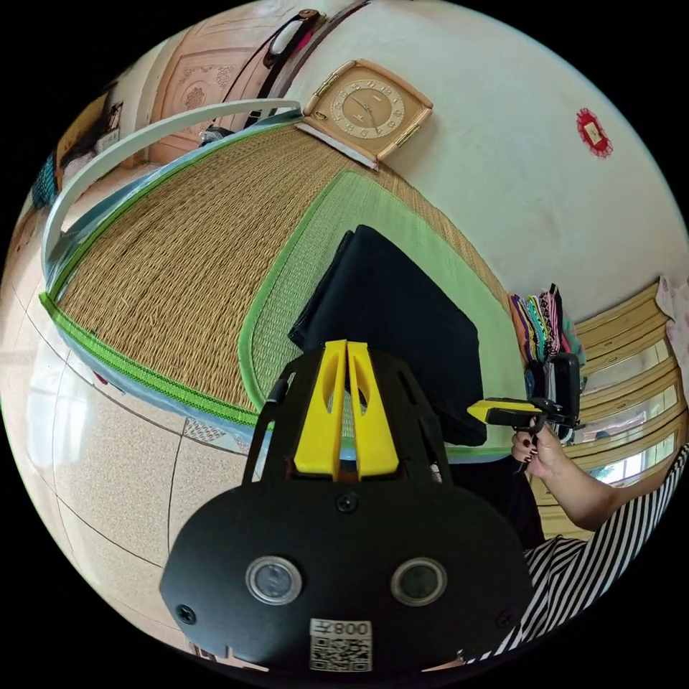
depth to the spot at pixel x=172, y=377	19.2 cm
distance the spot at pixel x=448, y=387 to the spot at pixel x=528, y=313	128.2 cm
the spot at pixel x=181, y=323 depth estimate	21.4 cm
viewer distance to the spot at pixel x=462, y=446	44.0 cm
sensor-to-spot at pixel x=448, y=387 distance	42.3 cm
farther object (the spot at pixel x=528, y=313 | the spot at pixel x=419, y=262)	The spot at pixel x=528, y=313
the spot at pixel x=433, y=316 depth value	44.3 cm
